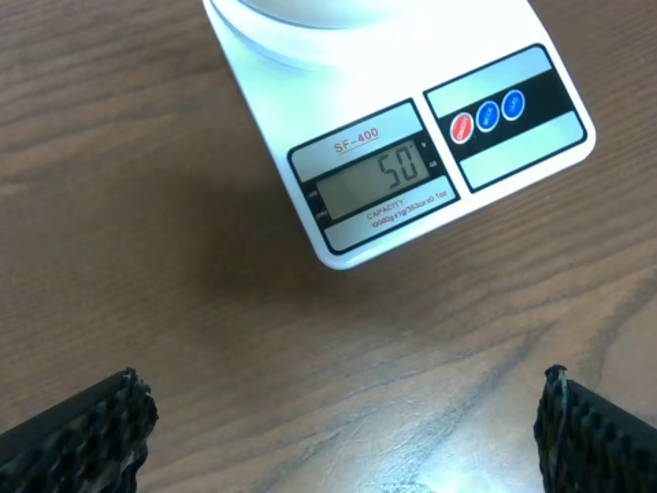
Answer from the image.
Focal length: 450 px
Looking at the display at (389, 171), how wide is it?
20 millimetres
